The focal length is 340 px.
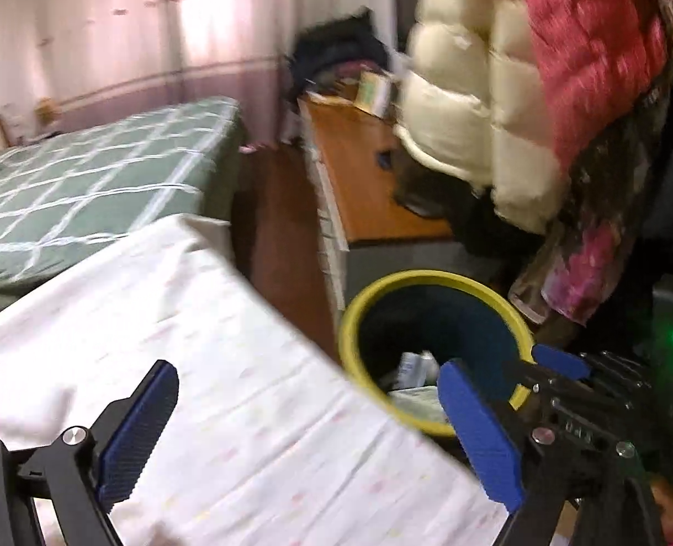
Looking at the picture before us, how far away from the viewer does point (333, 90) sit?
1821 millimetres

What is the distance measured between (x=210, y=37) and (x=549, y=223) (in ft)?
9.272

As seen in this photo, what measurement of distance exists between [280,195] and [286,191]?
0.066m

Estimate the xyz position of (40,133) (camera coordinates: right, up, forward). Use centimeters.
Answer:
(-277.9, 136.2, 209.7)

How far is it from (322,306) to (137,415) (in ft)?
4.554

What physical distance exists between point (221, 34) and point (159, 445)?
2.922 m

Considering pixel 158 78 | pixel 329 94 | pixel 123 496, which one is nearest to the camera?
pixel 123 496

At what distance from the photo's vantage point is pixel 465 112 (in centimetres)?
38.5

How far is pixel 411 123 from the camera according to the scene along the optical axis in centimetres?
49.8

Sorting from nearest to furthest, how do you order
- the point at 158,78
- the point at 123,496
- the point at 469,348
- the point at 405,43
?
the point at 123,496, the point at 469,348, the point at 405,43, the point at 158,78

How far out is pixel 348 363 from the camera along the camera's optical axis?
1.132 ft

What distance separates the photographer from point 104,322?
29.8 centimetres

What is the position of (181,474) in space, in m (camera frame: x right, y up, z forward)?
(-0.111, -0.150, 0.200)

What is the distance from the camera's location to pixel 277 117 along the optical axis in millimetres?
2608

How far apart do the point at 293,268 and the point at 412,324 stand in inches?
47.73

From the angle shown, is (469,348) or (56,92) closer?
(469,348)

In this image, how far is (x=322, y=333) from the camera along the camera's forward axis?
4.443ft

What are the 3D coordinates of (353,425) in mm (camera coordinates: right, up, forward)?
(15, -118, 245)

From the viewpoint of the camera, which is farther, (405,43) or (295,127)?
(295,127)

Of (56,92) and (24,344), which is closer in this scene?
(24,344)

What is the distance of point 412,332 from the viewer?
1.587 ft

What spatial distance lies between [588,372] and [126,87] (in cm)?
326.7

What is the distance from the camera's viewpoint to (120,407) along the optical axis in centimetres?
7.7
